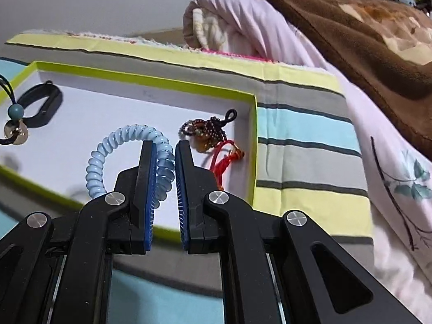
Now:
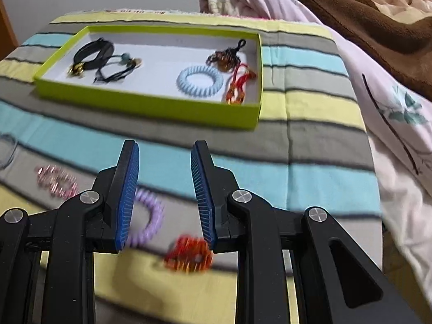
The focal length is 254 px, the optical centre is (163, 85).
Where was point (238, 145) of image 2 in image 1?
[209, 275]
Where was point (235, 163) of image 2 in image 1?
[202, 301]
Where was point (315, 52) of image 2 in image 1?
[323, 118]
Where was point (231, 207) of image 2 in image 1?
on the gripper
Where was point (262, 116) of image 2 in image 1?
hidden
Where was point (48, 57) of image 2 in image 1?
out of view
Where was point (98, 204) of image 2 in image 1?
on the gripper
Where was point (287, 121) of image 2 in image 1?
hidden
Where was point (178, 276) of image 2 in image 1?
out of view
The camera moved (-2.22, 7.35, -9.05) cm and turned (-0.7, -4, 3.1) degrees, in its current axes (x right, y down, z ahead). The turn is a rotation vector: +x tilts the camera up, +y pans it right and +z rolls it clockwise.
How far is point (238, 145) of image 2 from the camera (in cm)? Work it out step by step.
Same point in image 1: (209, 275)
Lens distortion: too large to triangulate
Depth ≈ 22.9 cm
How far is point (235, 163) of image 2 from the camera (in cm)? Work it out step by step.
Same point in image 1: (202, 301)
Lens distortion: too large to triangulate
Depth ≈ 21.4 cm
